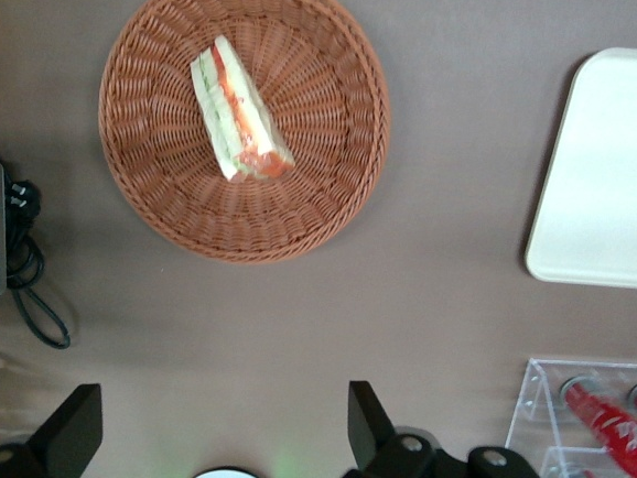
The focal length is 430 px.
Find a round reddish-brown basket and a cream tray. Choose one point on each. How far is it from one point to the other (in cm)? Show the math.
Round reddish-brown basket: pixel (152, 186), depth ≈ 47.6 cm
Cream tray: pixel (593, 170), depth ≈ 48.7 cm
Difference in the image plane ≈ 50.1 cm
Depth difference = 48.7 - 47.6 = 1.1 cm
Distance = √(difference in the image plane² + depth difference²) = √(50.1² + 1.1²) = 50.1 cm
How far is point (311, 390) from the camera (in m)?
0.598
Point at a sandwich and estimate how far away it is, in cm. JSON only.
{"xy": [240, 113], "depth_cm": 38.1}
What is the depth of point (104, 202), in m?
0.516
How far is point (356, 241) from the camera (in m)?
0.525
